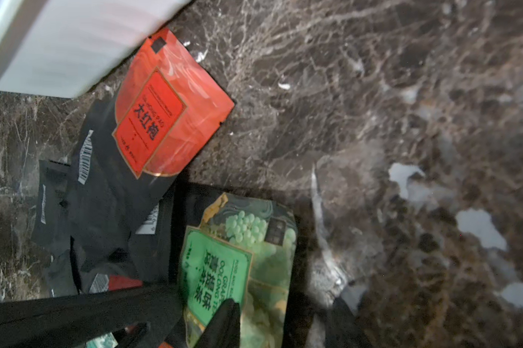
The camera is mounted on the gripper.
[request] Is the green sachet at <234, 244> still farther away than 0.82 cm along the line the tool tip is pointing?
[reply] Yep.
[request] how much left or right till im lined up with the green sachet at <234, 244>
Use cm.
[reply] Left by 2.0 cm.
